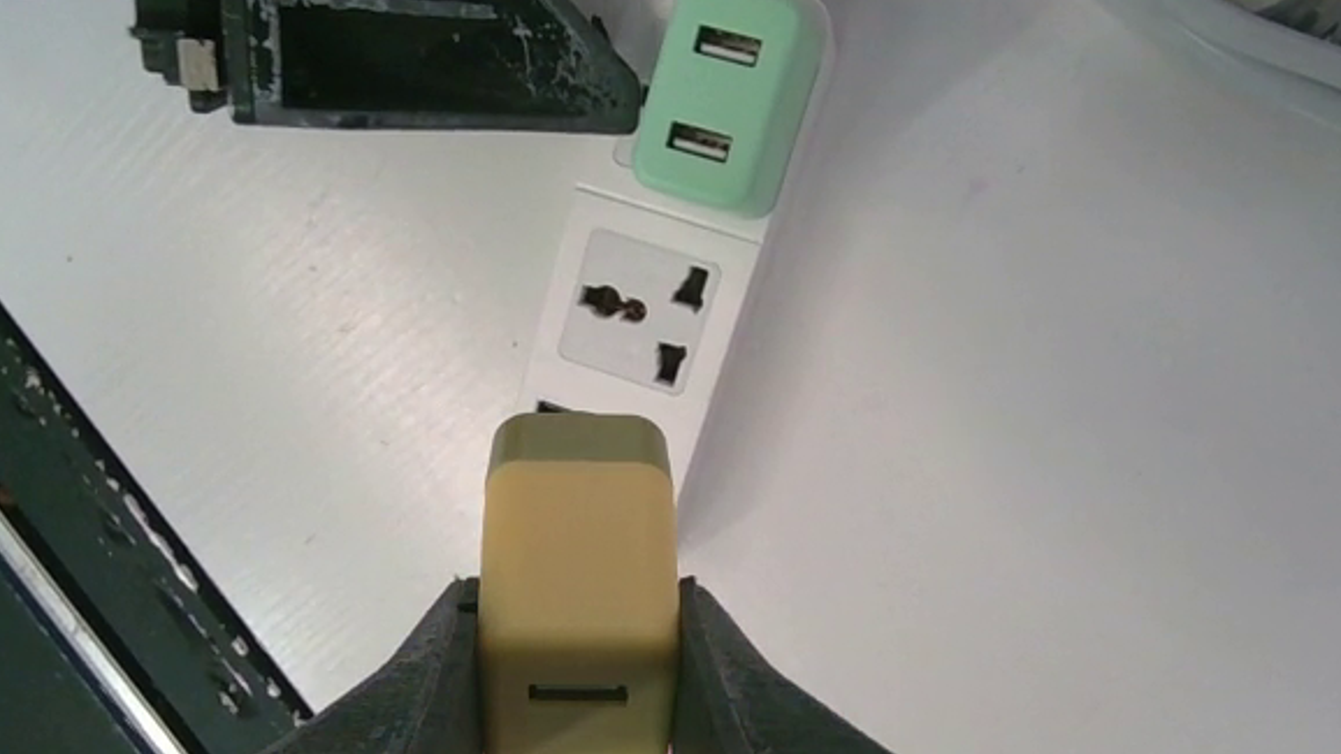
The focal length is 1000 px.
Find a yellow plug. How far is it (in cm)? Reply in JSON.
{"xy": [581, 567], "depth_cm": 12.7}
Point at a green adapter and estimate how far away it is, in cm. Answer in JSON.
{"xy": [738, 68], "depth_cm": 18.6}
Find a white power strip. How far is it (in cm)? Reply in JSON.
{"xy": [648, 298], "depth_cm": 24.6}
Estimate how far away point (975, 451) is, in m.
0.264
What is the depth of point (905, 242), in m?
0.256
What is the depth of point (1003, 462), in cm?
26.3
